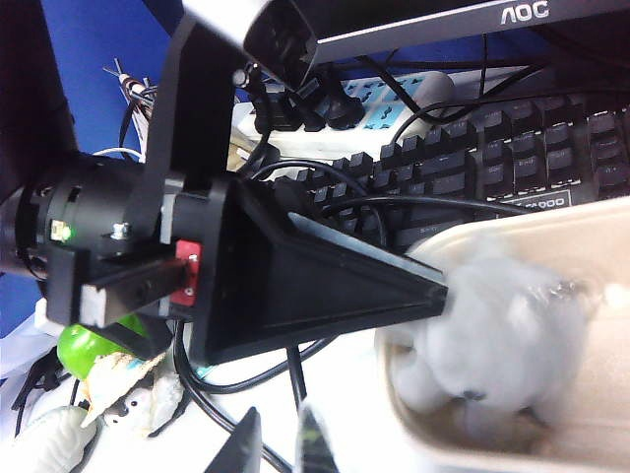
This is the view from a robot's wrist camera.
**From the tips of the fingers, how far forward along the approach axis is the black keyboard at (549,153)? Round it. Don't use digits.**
twenty centimetres

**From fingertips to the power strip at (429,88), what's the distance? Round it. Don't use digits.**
thirty-eight centimetres

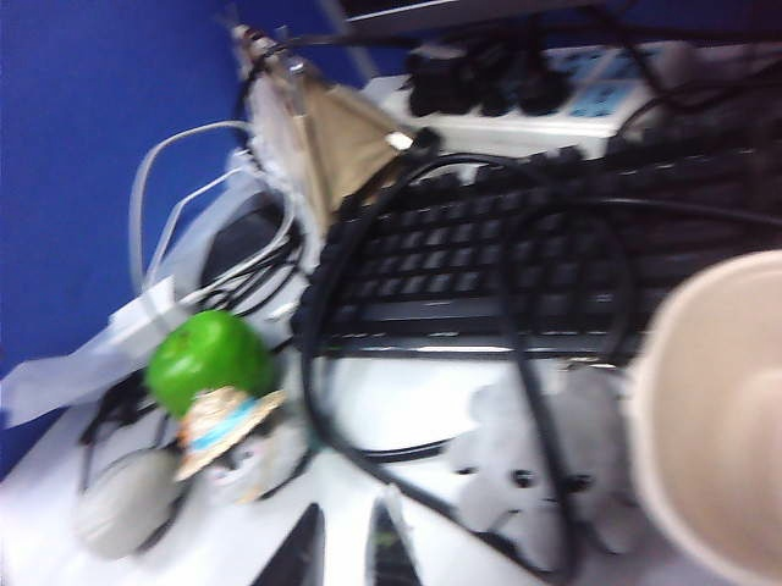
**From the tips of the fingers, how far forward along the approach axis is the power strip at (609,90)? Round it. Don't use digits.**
thirty-four centimetres

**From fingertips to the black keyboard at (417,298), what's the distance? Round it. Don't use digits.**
twenty-five centimetres

